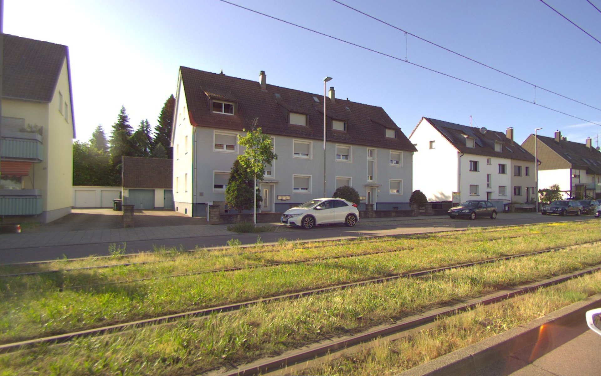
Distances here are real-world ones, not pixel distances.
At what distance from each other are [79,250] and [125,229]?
4665 mm

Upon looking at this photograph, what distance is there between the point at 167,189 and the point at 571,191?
205ft

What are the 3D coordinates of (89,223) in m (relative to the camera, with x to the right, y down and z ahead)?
(-10.88, 1.64, 15.75)

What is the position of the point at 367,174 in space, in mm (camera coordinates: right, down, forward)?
(6287, -1442, 29899)

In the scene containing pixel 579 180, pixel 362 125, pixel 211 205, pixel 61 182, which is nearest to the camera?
pixel 211 205

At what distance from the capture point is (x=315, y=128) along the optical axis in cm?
2702

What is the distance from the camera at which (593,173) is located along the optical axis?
56270 mm

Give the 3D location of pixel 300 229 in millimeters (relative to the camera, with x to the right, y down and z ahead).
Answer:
(-115, 1676, 13756)

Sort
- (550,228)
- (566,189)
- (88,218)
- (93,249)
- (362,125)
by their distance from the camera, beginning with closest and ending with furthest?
(93,249) < (550,228) < (88,218) < (362,125) < (566,189)

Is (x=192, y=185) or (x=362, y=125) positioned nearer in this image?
(x=192, y=185)

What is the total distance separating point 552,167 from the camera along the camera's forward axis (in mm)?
52630

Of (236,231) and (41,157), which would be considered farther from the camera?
(41,157)

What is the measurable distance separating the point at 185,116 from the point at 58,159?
29.4 ft

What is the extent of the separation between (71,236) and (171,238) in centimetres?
382

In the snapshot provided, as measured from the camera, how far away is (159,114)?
66.3m

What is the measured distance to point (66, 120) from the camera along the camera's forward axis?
24.5 meters

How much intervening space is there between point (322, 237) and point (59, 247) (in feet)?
26.5

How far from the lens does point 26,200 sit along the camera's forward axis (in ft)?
52.4

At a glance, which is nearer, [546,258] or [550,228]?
[546,258]

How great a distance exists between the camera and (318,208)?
598 inches

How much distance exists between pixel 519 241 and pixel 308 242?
6.21m

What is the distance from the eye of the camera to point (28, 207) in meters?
16.0

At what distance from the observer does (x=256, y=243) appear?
28.7 feet
